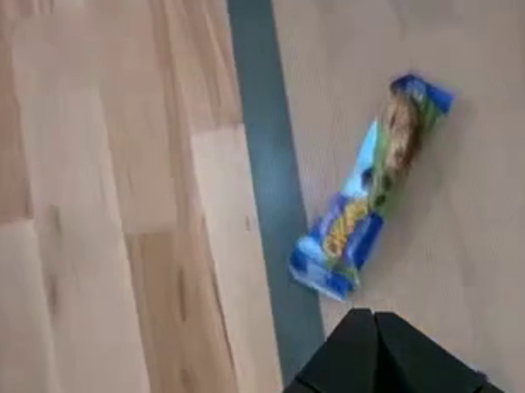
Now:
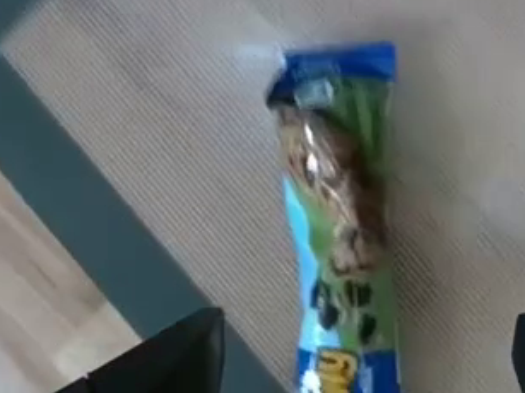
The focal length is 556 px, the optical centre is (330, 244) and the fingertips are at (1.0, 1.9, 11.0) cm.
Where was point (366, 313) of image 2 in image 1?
[384, 194]
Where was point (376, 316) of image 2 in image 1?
[388, 198]
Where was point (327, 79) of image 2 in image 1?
[421, 92]
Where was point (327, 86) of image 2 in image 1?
[420, 94]
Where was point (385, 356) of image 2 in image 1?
[379, 219]
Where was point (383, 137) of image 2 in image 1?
[431, 129]
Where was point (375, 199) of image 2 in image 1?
[415, 150]
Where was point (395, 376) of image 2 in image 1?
[377, 234]
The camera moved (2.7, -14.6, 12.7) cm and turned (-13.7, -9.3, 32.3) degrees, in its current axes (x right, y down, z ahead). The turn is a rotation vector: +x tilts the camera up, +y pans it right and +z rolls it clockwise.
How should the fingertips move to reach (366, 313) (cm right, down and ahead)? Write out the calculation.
In image 1: (384, 194)
Lens distortion: small
Corrected for the turn = (384, 194) rotated by (13.7, 9.3, -32.3) degrees = (401, 9)
Parallax in y = 9 - 313 = -304 px
Pixels from centre = 9 - 244 = -235 px
Depth = (focal length * move down - pixels from centre * move ahead) / parallax = (556 * (-14.6) - (-235) * 12.7) / (-304) = (-8117.6 - (-2984.5)) / (-304) = -5133.1 / (-304) = 16.9 cm
Right of the camera = (x - centre x) * depth / focal length = (366 - 330) * 16.9 / 556 = 1.1 cm
Down from the camera = (y - centre y) * depth / focal length = (313 - 244) * 16.9 / 556 = 2.1 cm
Offset = (right, down, depth) - fingertips = (1.1, 2.1, 16.9) - (1.0, 1.9, 11.0) = (0.1, 0.2, 5.9) cm
Is that point where the fingertips would close? no
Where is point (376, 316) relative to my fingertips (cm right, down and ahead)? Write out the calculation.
In image 1: (388, 198)
Lens distortion: small
Corrected for the turn = (388, 198) rotated by (13.7, 9.3, -32.3) degrees = (407, 10)
Parallax in y = 10 - 316 = -306 px
Pixels from centre = 10 - 244 = -234 px
Depth = (focal length * move down - pixels from centre * move ahead) / parallax = (556 * (-14.6) - (-234) * 12.7) / (-306) = (-8117.6 - (-2971.8)) / (-306) = -5145.8 / (-306) = 16.8 cm
Right of the camera = (x - centre x) * depth / focal length = (376 - 330) * 16.8 / 556 = 1.4 cm
Down from the camera = (y - centre y) * depth / focal length = (316 - 244) * 16.8 / 556 = 2.2 cm
Offset = (right, down, depth) - fingertips = (1.4, 2.2, 16.8) - (1.0, 1.9, 11.0) = (0.4, 0.3, 5.8) cm
Is that point where the fingertips would close? no
